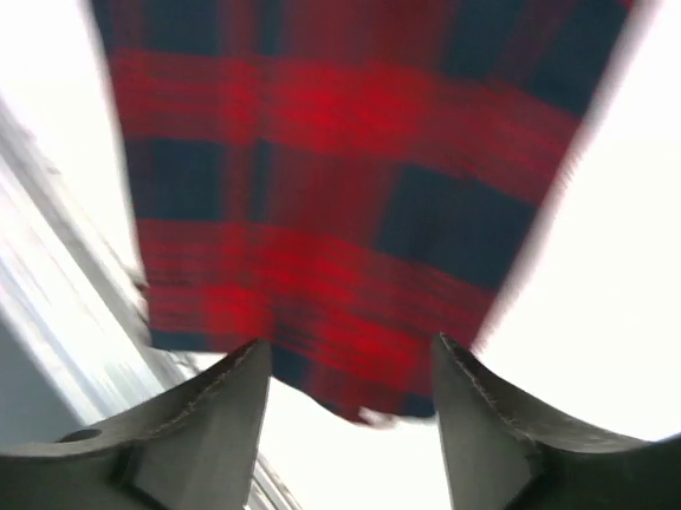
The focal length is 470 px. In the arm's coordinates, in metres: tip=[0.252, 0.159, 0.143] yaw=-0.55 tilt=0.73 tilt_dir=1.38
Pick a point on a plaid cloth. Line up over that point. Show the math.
Plaid cloth: at (407, 189)
Where the gripper would land: (405, 295)
Offset right in the image ≈ 0.001 m
Offset up in the image ≈ 0.050 m
Image right, in the arm's axes = (cos(yaw), sin(yaw)) = (cos(-0.55), sin(-0.55)) = (0.853, -0.523)
Image up, in the arm's axes = (-sin(yaw), cos(yaw)) = (0.523, 0.853)
Move = offset right · image right + offset up · image up = 0.001 · (0.853, -0.523) + 0.050 · (0.523, 0.853) = (0.027, 0.042) m
Goal = tip + move = (0.252, 0.159) + (0.027, 0.042) = (0.279, 0.201) m
Length of the move = √(0.027² + 0.042²) = 0.050 m
Already lined up (within 0.02 m)? 0.050 ≥ 0.02, so no
